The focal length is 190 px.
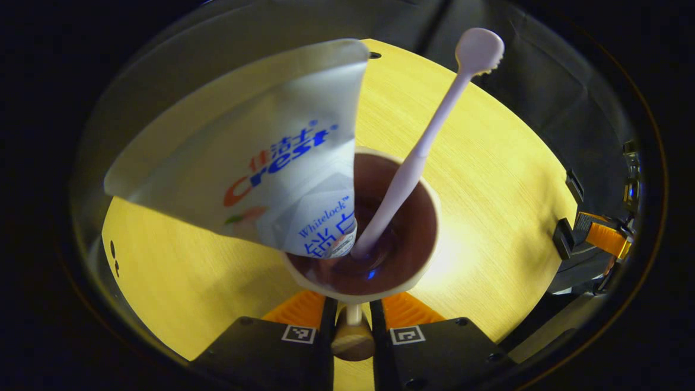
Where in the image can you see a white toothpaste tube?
(273, 162)

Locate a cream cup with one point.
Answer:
[432, 215]

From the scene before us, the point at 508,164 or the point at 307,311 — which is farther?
the point at 508,164

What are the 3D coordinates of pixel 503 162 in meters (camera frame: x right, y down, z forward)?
(0.244, -0.060, 0.220)

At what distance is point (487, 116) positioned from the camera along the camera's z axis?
243 mm

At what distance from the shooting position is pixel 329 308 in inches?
3.61

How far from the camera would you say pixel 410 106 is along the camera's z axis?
259 millimetres

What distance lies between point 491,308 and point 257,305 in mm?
290

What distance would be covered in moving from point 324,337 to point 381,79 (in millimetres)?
394

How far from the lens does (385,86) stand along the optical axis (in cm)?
27.6

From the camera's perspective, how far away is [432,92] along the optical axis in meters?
0.274

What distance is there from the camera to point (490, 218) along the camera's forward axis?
0.195 meters

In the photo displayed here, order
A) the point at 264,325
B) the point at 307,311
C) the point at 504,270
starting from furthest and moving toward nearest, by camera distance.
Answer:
1. the point at 504,270
2. the point at 307,311
3. the point at 264,325

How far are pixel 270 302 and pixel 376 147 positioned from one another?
0.249 metres

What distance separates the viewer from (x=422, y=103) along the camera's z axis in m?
0.262

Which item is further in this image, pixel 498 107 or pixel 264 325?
pixel 498 107

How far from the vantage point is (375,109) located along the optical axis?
257 mm

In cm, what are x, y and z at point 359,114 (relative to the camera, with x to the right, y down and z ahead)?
(1.7, -13.5, 25.4)

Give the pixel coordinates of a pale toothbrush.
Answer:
(433, 132)
